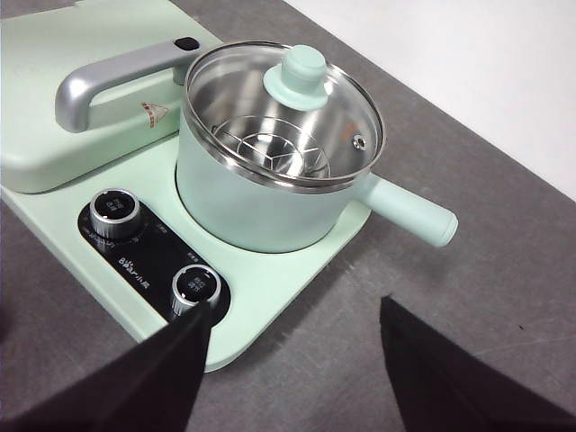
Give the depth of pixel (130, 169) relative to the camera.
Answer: 34.1 cm
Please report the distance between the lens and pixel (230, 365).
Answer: 32.5 cm
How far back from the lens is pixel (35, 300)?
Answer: 31.2 cm
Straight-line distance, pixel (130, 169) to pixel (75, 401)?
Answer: 29.6 cm
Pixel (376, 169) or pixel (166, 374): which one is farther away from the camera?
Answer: pixel (376, 169)
